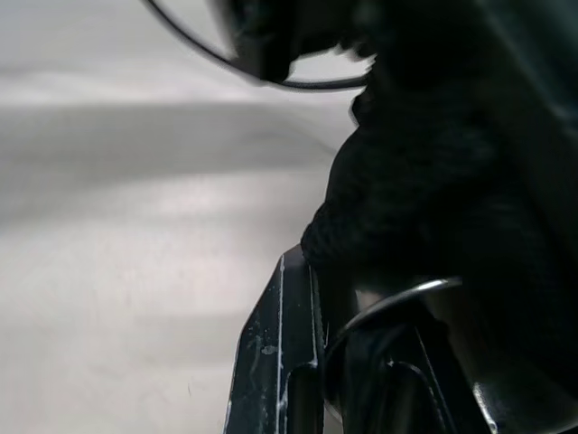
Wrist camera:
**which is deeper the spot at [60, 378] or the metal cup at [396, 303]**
The spot at [60, 378].

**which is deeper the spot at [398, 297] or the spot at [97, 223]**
The spot at [97, 223].

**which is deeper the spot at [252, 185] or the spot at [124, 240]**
The spot at [252, 185].

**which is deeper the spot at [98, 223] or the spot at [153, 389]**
The spot at [98, 223].

